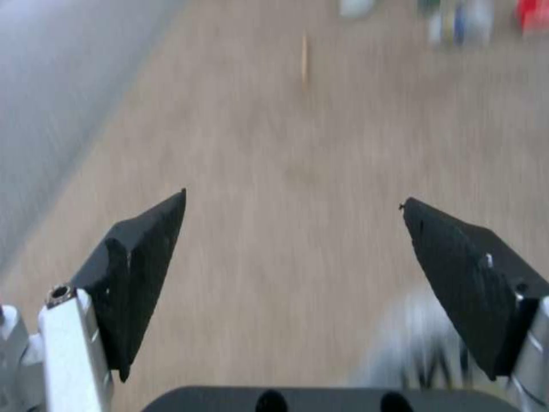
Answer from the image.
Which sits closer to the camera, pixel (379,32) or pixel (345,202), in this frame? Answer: Pixel (345,202).
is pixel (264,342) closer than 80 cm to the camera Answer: Yes.
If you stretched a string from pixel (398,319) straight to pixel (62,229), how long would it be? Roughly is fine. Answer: Roughly 76 cm.
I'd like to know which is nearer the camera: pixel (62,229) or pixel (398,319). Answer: Pixel (398,319).
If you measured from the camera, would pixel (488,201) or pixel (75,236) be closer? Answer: Pixel (488,201).
